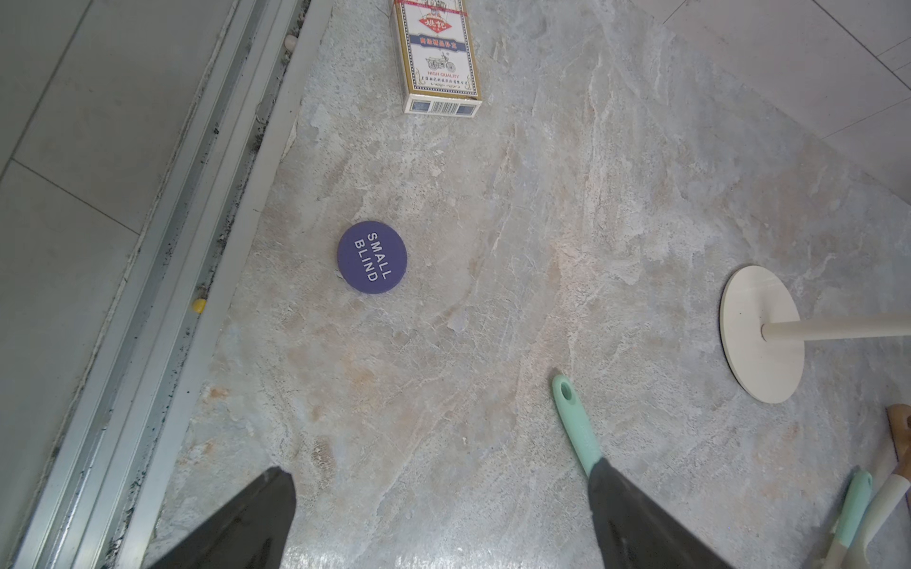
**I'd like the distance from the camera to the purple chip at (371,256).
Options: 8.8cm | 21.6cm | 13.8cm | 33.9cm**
21.6cm

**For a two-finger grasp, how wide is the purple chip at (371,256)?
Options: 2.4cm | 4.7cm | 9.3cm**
4.7cm

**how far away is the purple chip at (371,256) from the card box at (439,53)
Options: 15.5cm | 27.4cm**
15.5cm

